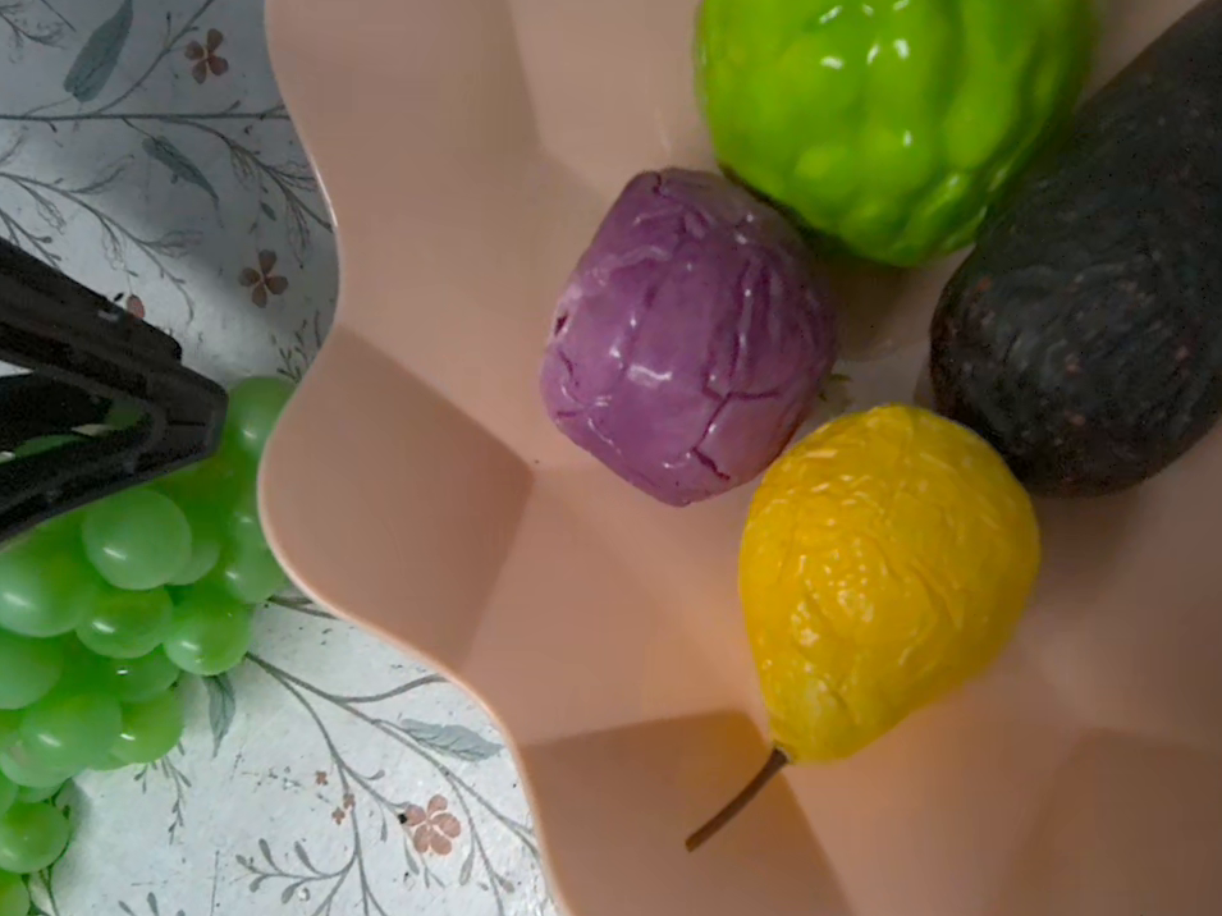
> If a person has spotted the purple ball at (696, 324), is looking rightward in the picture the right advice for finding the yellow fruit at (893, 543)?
yes
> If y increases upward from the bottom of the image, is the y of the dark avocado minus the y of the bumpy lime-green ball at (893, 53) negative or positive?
negative
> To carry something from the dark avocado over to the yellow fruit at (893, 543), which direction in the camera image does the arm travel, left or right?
left
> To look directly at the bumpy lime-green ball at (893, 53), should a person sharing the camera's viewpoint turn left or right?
right
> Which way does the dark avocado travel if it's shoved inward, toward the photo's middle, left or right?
left
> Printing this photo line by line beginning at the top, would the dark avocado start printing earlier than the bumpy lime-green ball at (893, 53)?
no
